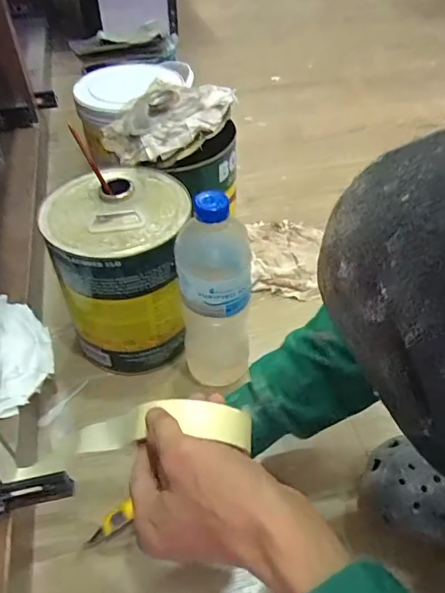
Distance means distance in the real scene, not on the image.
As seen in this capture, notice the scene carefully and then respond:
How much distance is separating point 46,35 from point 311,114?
951mm

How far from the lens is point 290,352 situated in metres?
0.421

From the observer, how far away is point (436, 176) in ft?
0.591

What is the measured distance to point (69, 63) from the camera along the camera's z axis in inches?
51.09

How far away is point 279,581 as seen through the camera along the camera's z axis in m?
0.224

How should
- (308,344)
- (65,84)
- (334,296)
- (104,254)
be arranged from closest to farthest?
(334,296) < (308,344) < (104,254) < (65,84)

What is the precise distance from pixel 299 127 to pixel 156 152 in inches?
27.97

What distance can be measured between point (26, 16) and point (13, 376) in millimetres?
1341

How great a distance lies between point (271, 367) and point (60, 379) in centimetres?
31.0

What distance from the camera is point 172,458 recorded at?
0.269 meters

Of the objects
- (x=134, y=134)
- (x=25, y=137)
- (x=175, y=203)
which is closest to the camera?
(x=175, y=203)

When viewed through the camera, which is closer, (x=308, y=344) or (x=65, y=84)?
(x=308, y=344)

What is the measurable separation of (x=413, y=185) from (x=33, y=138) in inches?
33.75

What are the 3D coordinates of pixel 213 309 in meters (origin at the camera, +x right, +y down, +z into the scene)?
(-0.010, 0.013, 0.479)

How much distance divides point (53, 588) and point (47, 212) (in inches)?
14.64

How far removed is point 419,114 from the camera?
1.546m

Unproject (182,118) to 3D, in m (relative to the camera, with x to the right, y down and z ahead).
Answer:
(-0.049, -0.219, 0.572)

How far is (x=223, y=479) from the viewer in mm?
257

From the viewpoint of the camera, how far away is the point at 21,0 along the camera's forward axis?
1311mm

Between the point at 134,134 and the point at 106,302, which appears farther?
the point at 134,134

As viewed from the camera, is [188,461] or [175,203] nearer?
[188,461]

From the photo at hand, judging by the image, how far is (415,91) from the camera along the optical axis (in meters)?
1.633

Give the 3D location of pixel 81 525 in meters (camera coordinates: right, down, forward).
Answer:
(-0.145, 0.235, 0.485)
